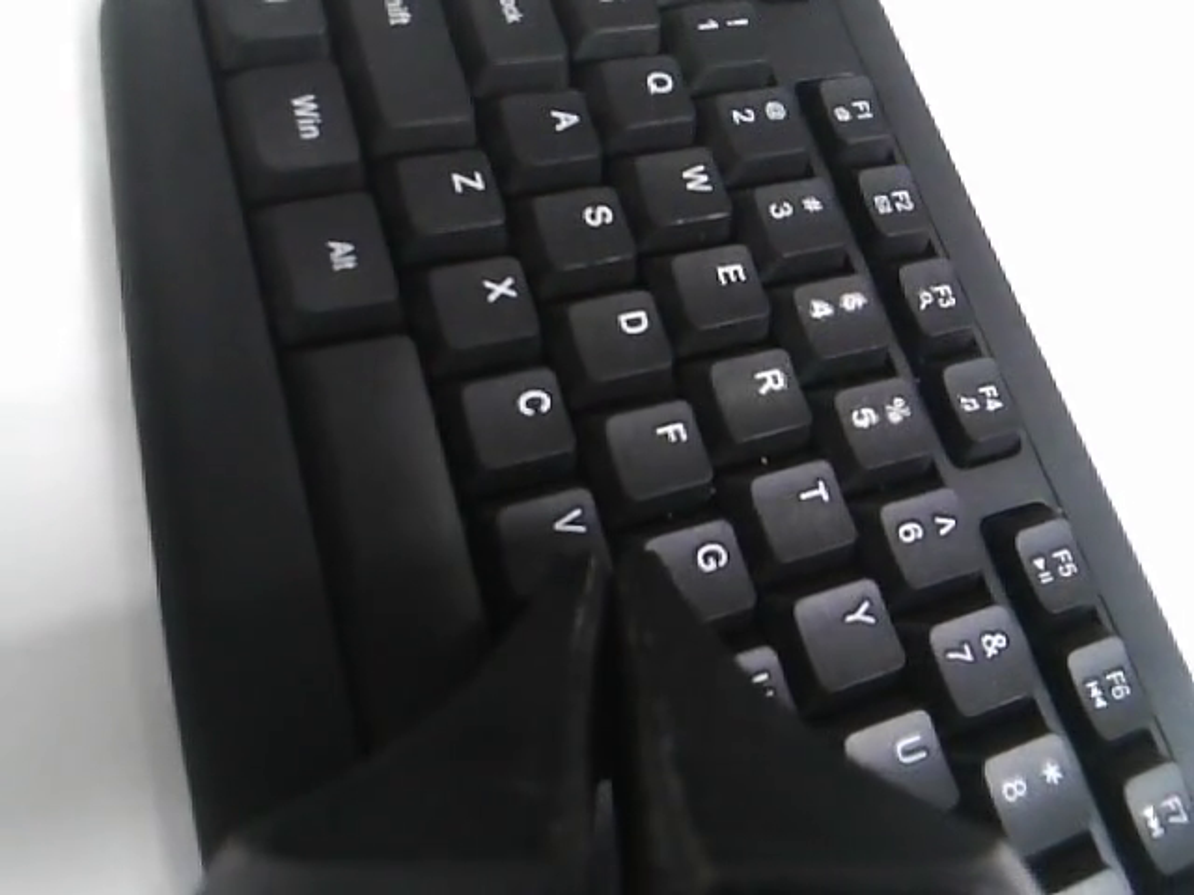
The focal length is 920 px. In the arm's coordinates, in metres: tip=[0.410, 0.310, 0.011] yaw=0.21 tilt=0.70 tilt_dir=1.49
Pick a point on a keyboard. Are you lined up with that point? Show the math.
Keyboard: pixel (508, 288)
Where the gripper would land if lowered straight down: (596, 670)
Error right in the image: about -0.014 m
Error up in the image: about 0.056 m
Image right, in the arm's axes = (cos(yaw), sin(yaw)) = (cos(0.21), sin(0.21)) = (0.978, 0.208)
Image up, in the arm's axes = (-sin(yaw), cos(yaw)) = (-0.208, 0.978)
Move = error right * image right + error up * image up = -0.014 * (0.978, 0.208) + 0.056 * (-0.208, 0.978) = (-0.025, 0.052) m
Target = tip + move = (0.410, 0.310) + (-0.025, 0.052) = (0.385, 0.362) m
Distance to move = sqrt((-0.025)^2 + 0.052^2) = 0.058 m
Lined up (within 0.02 m)? 0.058 >= 0.02, so no
